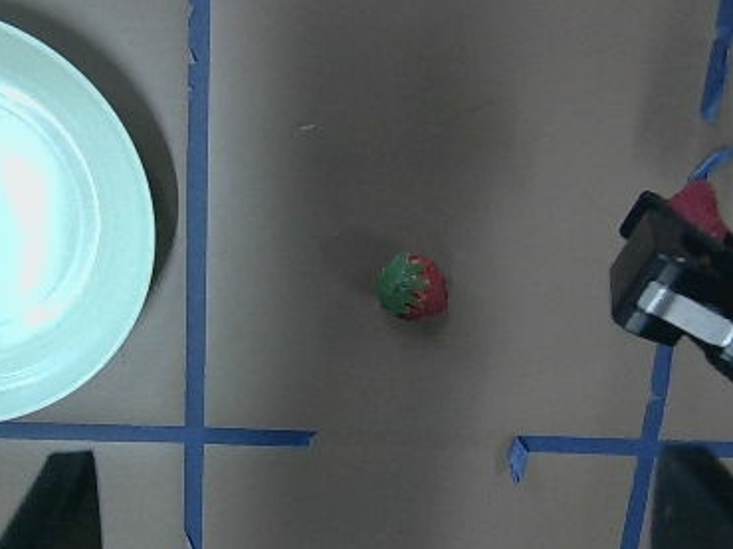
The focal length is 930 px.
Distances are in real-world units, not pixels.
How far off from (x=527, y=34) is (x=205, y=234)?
176mm

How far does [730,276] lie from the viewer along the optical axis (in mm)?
316

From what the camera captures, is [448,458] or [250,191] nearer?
[250,191]

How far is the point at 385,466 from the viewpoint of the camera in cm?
49.3

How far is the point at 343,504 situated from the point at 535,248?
170mm

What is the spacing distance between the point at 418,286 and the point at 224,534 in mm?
181

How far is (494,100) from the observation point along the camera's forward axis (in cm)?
43.0

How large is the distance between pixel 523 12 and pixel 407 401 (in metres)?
0.199

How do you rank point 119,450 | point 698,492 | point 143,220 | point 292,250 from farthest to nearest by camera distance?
point 119,450, point 292,250, point 143,220, point 698,492

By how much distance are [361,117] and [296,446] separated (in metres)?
0.175

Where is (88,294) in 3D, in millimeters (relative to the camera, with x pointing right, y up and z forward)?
(-133, -10, 436)

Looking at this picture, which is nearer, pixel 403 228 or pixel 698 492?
pixel 698 492

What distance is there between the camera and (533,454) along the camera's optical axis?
19.57 inches

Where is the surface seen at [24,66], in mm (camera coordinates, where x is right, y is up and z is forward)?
(-149, 91, 395)

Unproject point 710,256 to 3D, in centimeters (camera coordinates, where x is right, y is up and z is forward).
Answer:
(11.8, 0.6, 32.6)

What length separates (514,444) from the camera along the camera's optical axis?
49.4 centimetres

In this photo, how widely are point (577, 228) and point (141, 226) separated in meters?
0.208

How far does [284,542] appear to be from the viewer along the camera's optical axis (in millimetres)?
504

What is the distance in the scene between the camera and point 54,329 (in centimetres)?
44.2

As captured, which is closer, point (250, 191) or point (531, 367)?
point (250, 191)

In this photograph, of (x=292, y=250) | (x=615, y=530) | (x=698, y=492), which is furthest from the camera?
(x=615, y=530)

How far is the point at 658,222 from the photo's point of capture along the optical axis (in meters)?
0.341

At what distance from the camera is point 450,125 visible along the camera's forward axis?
1.421 ft
